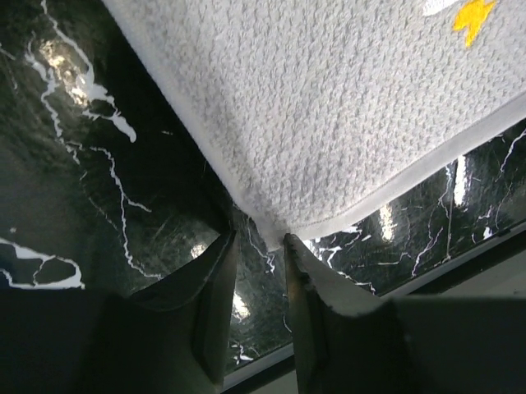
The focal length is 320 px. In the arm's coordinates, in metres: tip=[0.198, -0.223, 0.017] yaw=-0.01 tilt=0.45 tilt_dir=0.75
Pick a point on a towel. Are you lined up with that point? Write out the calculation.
Towel: pixel (320, 106)
Going straight down, the gripper lands at: (257, 235)
Gap right in the image ~ 0.023 m
Gap up in the image ~ 0.061 m
Image right, in the arm's axes = (cos(yaw), sin(yaw)) = (cos(-0.01), sin(-0.01)) = (1.000, -0.010)
Image up, in the arm's axes = (-sin(yaw), cos(yaw)) = (0.010, 1.000)
Move = gap right * image right + gap up * image up = 0.023 * (1.000, -0.010) + 0.061 * (0.010, 1.000) = (0.024, 0.061) m
Goal = tip + move = (0.198, -0.223) + (0.024, 0.061) = (0.222, -0.162) m
Distance to move = sqrt(0.024**2 + 0.061**2) = 0.066 m
Lined up (within 0.02 m)? 0.066 >= 0.02, so no
